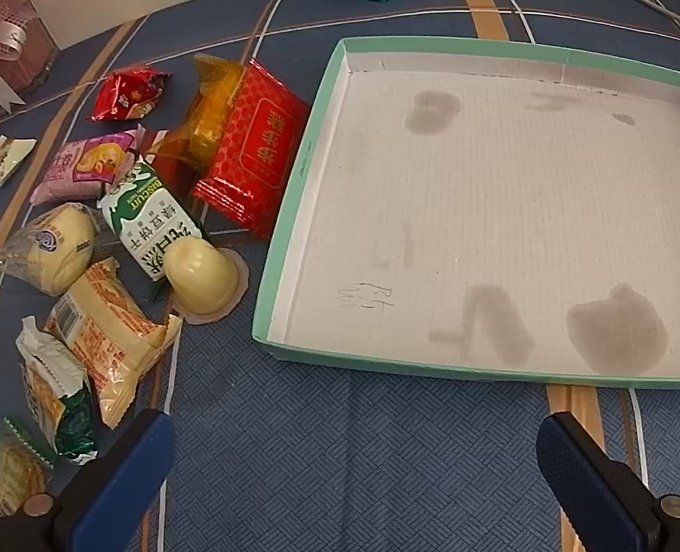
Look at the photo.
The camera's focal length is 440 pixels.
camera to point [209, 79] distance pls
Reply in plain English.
It's 0.272 metres away.
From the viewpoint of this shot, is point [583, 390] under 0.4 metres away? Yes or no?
yes
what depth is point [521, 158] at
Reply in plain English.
Roughly 0.243 metres.
